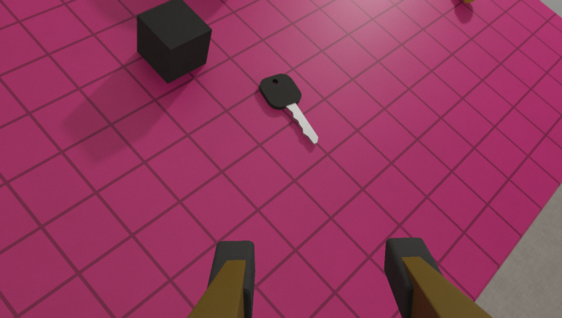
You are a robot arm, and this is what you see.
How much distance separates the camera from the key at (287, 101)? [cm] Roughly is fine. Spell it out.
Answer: Thirty-one centimetres.
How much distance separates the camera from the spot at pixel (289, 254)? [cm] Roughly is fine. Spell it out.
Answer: Twenty-six centimetres.
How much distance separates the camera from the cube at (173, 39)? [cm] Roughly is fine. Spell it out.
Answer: Twenty-seven centimetres.
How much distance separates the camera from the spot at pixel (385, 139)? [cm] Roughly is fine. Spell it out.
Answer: Thirty-one centimetres.
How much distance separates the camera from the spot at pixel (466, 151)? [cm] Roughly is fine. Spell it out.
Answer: Thirty-three centimetres.
